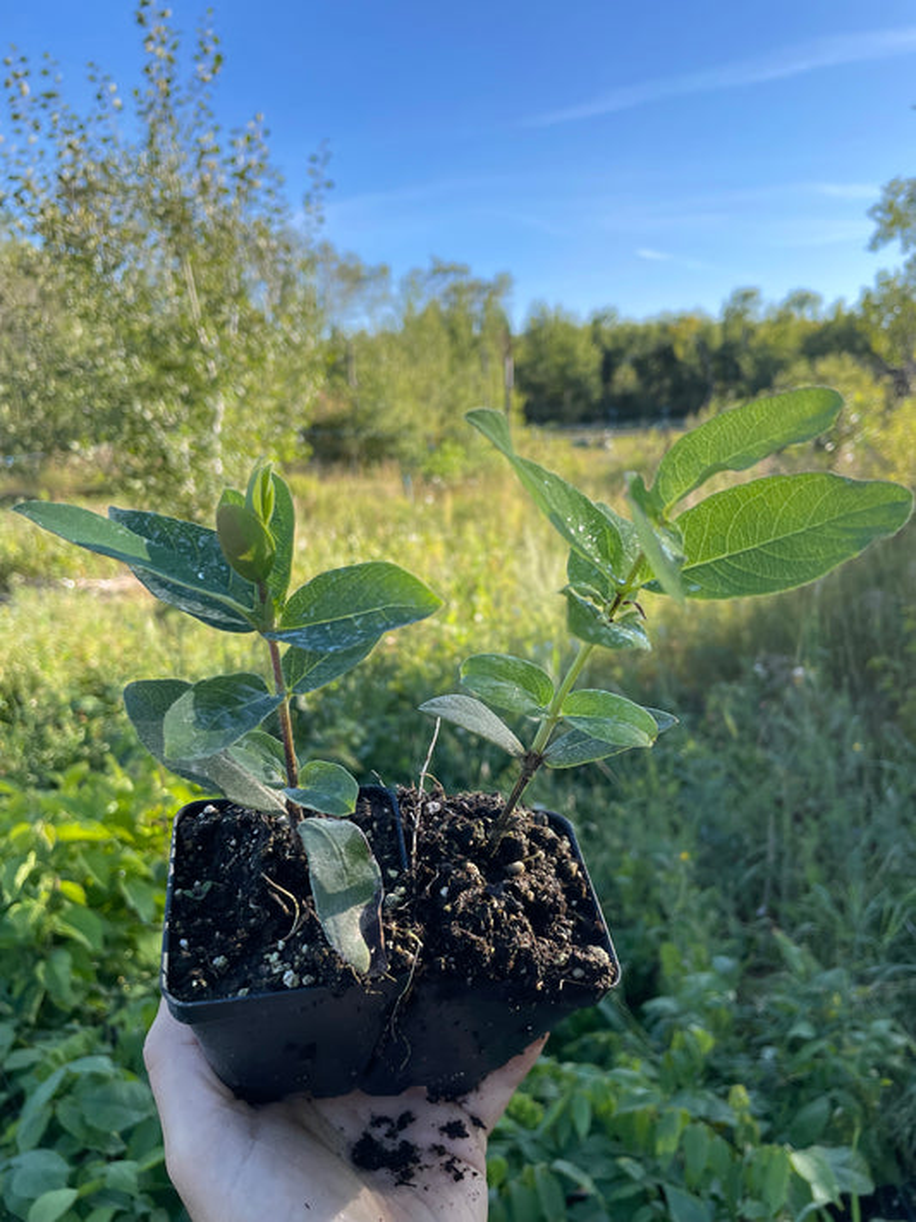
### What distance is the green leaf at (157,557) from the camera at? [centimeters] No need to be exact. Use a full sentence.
From where the picture was taken, the green leaf at (157,557) is about 31 cm away.

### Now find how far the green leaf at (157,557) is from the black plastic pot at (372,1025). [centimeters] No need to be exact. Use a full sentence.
The real-world distance between the black plastic pot at (372,1025) and the green leaf at (157,557) is approximately 18 cm.

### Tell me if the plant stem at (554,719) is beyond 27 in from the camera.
No.

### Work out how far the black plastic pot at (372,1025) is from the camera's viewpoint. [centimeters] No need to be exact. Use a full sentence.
Along the camera's viewing axis, the black plastic pot at (372,1025) is 37 cm out.

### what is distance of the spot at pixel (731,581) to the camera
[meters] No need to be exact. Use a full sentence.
The camera is separated from the spot at pixel (731,581) by 0.29 m.

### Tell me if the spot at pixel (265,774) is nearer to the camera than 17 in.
Yes.

